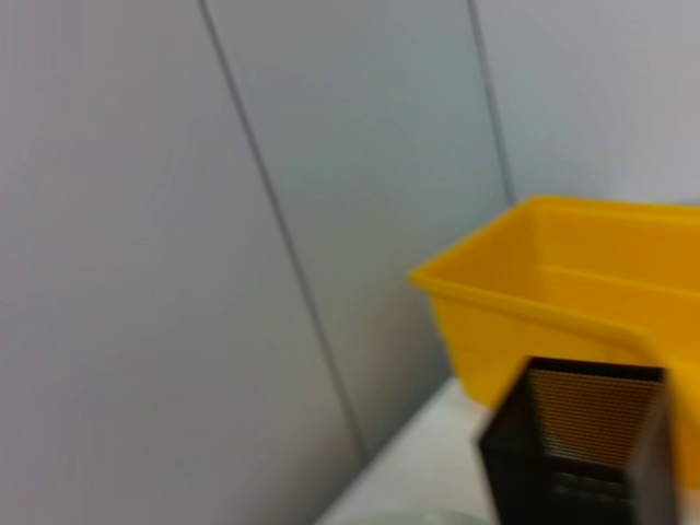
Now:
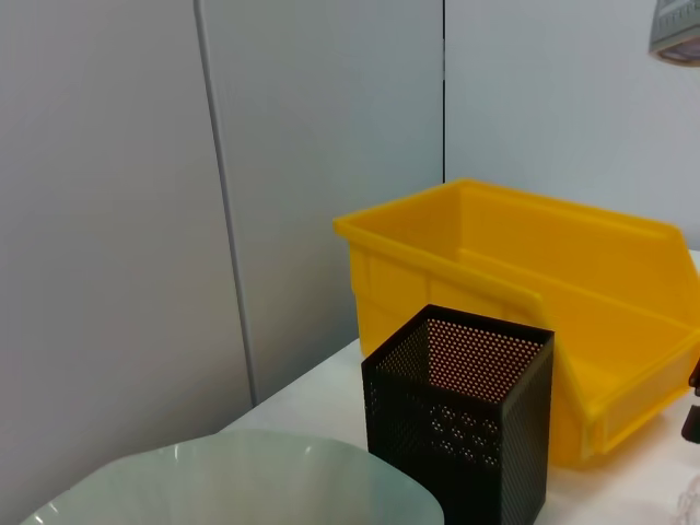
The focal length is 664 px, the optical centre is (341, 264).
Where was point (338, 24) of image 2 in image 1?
[372, 70]
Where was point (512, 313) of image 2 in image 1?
[617, 349]
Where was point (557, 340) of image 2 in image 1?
[672, 375]
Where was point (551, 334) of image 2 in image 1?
[666, 370]
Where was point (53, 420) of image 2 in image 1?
out of view
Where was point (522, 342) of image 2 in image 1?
[635, 382]
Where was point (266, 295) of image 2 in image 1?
[355, 354]
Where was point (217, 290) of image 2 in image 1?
[308, 362]
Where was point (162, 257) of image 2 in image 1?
[251, 346]
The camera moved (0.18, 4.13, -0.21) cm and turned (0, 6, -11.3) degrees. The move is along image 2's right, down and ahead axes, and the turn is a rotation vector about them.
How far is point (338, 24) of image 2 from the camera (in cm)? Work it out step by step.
Same point in image 1: (372, 70)
Lens distortion: small
Corrected for the turn = (372, 70) rotated by (0, -6, 11.3) degrees = (340, 73)
Parallax in y = 73 - 24 = 49 px
Pixels from centre = 73 - 264 = -191 px
Depth = (focal length · move down - pixels from centre · move ahead) / parallax = (664 · 4.13 - (-191) · (-0.21)) / 49 = (2742.32 - 40.11) / 49 = 2702.21 / 49 = 55.1 cm
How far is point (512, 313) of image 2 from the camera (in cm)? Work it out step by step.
Same point in image 1: (617, 349)
Lens distortion: small
Corrected for the turn = (617, 349) rotated by (0, -6, 11.3) degrees = (518, 390)
Parallax in y = 390 - 313 = 77 px
Pixels from centre = 390 - 264 = 126 px
Depth = (focal length · move down - pixels from centre · move ahead) / parallax = (664 · 4.13 - 126 · (-0.21)) / 77 = (2742.32 - (-26.46)) / 77 = 2768.78 / 77 = 36.0 cm
